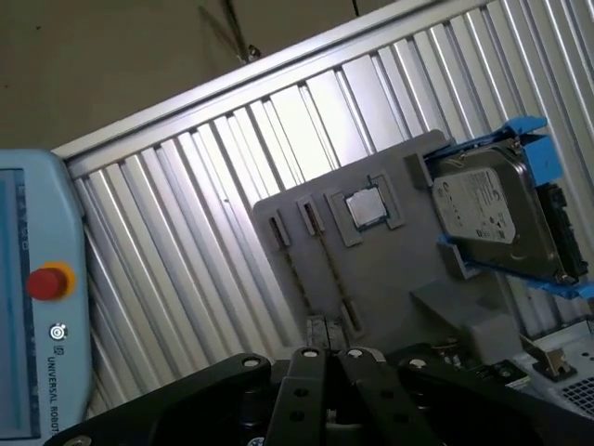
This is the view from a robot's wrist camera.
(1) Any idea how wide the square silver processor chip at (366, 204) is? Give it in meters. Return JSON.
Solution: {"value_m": 0.034}
